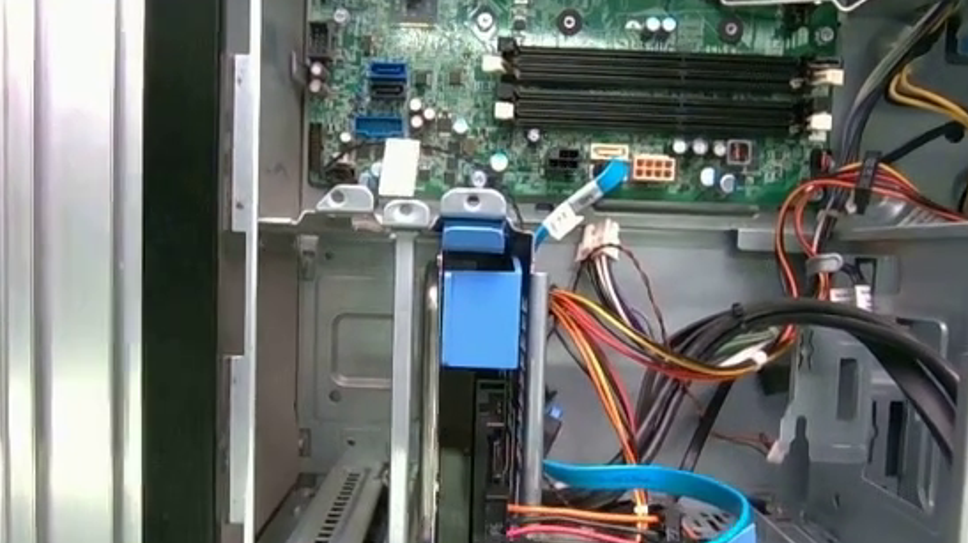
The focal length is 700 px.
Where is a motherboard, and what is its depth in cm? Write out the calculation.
Pixel: (521, 16)
Opposite edges: (308, 34), (836, 34)
Apparent size = 836 - 308 = 528 px
Physical size ≈ 24.4 cm
Distance from the camera = focal length × physical size / apparent size = 700 × 24.4 / 528 = 32.3 cm
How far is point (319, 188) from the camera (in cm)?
33.1
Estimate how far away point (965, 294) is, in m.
0.24
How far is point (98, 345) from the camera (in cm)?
35.0
